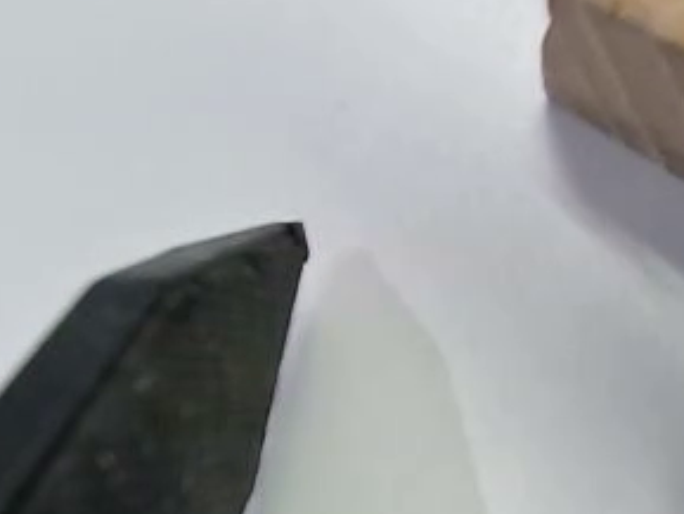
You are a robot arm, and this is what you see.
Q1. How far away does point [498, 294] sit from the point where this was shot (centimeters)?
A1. 10.4 cm.

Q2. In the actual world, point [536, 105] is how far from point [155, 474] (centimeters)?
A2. 8.1 cm.

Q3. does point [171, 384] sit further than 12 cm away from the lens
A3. No.

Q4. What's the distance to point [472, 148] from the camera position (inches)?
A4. 4.6 in.

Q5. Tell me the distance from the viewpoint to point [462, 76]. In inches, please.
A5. 4.9 in.

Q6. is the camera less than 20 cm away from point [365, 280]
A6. Yes.

